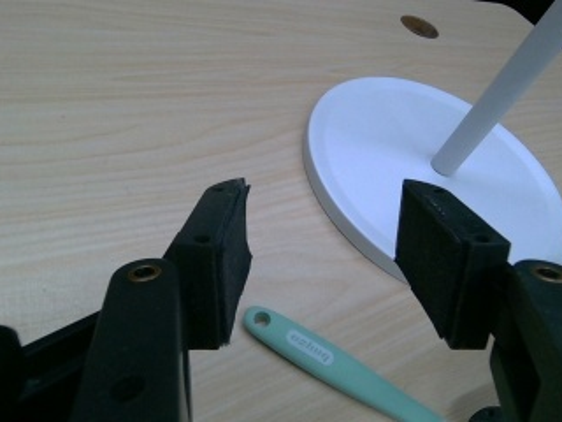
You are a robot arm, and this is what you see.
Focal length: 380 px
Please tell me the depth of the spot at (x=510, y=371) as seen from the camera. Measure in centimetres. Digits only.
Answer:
7.1
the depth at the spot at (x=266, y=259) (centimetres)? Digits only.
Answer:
21.1
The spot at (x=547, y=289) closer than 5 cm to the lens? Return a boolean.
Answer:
False
